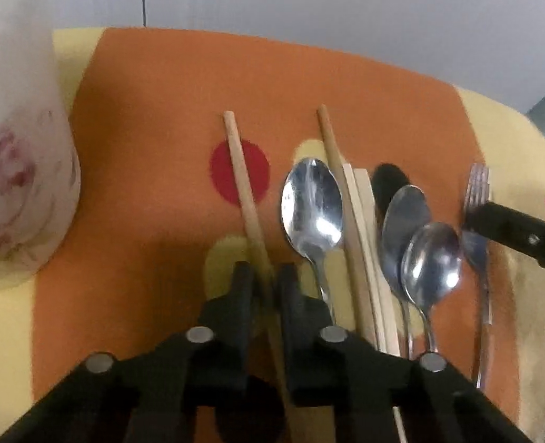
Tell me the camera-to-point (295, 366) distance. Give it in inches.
3.0 inches
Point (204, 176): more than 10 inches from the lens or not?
no
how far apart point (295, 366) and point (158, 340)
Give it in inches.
2.5 inches
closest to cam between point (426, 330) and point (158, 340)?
point (158, 340)
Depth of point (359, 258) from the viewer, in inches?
5.6 inches
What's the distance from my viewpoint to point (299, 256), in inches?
5.5 inches
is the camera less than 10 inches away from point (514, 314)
yes
